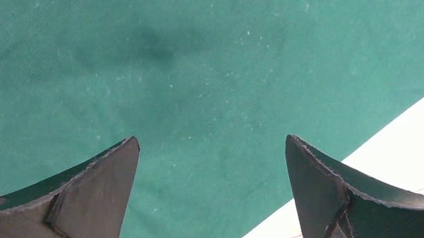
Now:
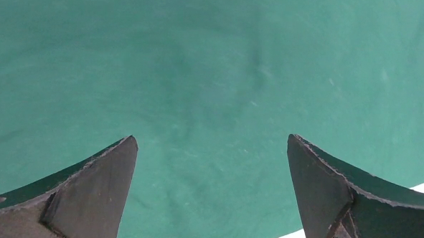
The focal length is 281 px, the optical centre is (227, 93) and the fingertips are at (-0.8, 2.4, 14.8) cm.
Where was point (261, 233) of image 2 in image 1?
[254, 214]
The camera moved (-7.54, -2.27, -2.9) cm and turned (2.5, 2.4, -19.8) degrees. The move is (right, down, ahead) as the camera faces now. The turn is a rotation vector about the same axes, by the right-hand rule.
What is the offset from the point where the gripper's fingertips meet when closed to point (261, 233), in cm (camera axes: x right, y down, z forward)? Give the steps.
Match in image 1: (254, 214)
Lens distortion: small
Corrected for the turn = (254, 214) rotated by (-2.5, -2.4, 19.8) degrees = (197, 229)
Shift in x = 197 − 261 = -64 px
Pixels from centre = 197 − 227 = -30 px
Depth = (focal length × move right − pixels from centre × move ahead) ÷ shift = (281 × (-7.54) − (-30) × (-2.9)) ÷ (-64) = (-2118.74 − 87) ÷ (-64) = -2205.74 ÷ (-64) = 34.5 cm
Right of the camera ≈ 4.2 cm
Down from the camera ≈ 17.4 cm
From the fingertips = (right, down, depth) − fingertips = (4.2, 17.4, 34.5) − (-0.8, 2.4, 14.8) = (5.0, 15.0, 19.7) cm
Would the fingertips close on that exact spot? no
